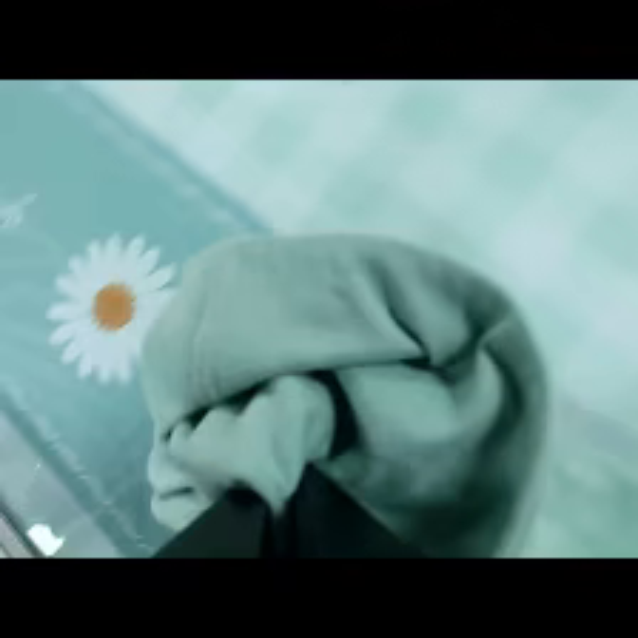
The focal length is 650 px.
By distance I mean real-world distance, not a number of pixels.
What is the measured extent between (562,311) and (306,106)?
0.25m

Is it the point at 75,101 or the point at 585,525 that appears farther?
the point at 75,101

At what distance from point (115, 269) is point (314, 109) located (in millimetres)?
201

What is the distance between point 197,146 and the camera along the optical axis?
1.775 ft

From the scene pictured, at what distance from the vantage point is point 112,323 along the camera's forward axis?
0.50 meters

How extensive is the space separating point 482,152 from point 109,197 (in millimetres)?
286

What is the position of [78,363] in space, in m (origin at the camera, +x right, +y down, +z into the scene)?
(-0.151, 0.006, 0.496)

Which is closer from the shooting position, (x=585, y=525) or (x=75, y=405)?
(x=585, y=525)

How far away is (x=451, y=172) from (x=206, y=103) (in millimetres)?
214

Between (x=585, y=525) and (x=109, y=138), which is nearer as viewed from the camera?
(x=585, y=525)

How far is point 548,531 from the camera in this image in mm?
402

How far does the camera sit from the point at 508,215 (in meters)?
0.45

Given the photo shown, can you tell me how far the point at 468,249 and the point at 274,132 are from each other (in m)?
0.18

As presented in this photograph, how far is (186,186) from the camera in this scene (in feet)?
1.68

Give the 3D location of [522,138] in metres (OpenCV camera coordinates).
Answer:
(0.172, -0.152, 0.458)

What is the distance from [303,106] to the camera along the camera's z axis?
0.52 m

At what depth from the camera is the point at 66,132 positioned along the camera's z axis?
1.761ft

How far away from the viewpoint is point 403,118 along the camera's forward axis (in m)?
0.49

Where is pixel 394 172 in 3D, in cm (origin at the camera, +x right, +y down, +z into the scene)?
(8.7, -13.6, 48.4)

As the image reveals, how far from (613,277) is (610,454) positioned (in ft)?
0.37

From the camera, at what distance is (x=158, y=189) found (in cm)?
51.5
